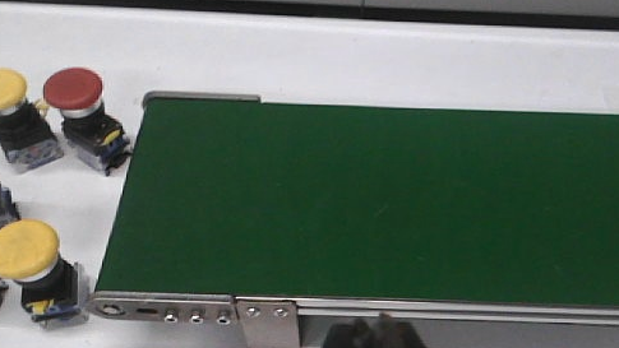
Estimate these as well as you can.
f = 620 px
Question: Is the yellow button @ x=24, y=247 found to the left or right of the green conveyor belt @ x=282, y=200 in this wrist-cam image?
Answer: Left.

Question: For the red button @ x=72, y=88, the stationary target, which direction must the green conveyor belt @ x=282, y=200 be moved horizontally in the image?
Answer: Left.

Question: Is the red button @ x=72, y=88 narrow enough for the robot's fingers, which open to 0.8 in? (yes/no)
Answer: No.

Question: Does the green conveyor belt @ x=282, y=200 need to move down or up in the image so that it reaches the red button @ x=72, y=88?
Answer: Up.

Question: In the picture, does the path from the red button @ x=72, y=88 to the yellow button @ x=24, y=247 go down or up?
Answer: Down.

